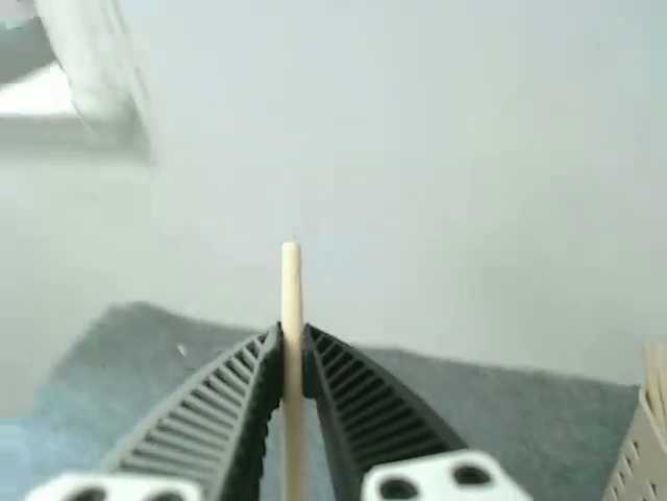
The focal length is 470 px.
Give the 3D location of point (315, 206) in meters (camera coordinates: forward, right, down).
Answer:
(0.504, -0.019, -0.052)

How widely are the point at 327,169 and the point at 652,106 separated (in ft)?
0.90

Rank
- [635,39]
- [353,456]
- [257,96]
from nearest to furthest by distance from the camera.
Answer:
[353,456] < [635,39] < [257,96]

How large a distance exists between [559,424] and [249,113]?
405 mm

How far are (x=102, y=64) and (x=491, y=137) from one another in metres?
0.39

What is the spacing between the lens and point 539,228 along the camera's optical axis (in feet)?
1.50

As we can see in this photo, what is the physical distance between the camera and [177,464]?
0.260 ft

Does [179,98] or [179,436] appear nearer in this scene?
[179,436]

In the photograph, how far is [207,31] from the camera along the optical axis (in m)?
0.42

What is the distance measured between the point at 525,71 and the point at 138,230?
476 mm

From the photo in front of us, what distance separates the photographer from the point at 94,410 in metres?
0.45

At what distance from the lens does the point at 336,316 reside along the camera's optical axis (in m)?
0.57

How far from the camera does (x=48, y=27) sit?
47.2 centimetres

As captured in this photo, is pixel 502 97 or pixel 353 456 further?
pixel 502 97

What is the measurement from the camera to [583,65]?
0.35m

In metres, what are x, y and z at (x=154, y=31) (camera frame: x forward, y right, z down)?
(0.440, -0.166, -0.207)

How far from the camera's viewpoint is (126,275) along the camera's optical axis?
0.64m

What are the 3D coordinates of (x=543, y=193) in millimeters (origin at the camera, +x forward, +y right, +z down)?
(434, 194, -56)

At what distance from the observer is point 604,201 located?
1.387 ft

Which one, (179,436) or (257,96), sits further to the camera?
(257,96)

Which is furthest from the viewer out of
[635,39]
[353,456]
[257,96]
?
[257,96]

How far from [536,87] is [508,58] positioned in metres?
0.03

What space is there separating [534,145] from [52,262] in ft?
2.09
